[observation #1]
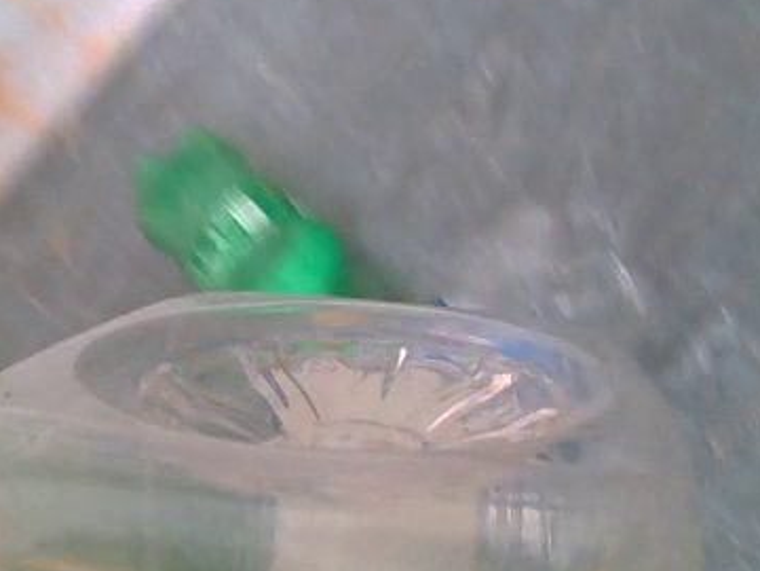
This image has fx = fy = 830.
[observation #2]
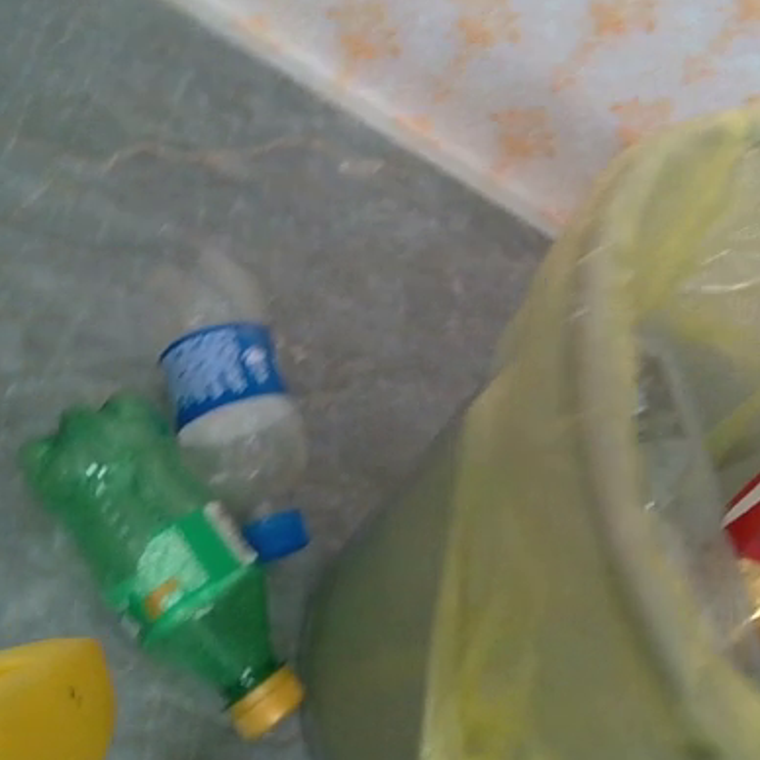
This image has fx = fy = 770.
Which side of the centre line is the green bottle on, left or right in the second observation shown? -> left
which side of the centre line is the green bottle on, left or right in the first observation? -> left
